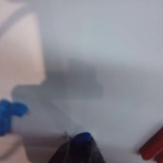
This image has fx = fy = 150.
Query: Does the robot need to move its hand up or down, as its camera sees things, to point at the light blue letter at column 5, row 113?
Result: up
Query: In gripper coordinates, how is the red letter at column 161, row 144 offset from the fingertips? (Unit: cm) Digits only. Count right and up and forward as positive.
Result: [+5.1, -0.2, +0.0]
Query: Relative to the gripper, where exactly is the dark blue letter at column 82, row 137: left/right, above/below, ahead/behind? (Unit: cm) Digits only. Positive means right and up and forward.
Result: [+0.2, +0.3, +0.0]
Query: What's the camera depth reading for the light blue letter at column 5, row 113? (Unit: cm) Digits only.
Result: 8.3
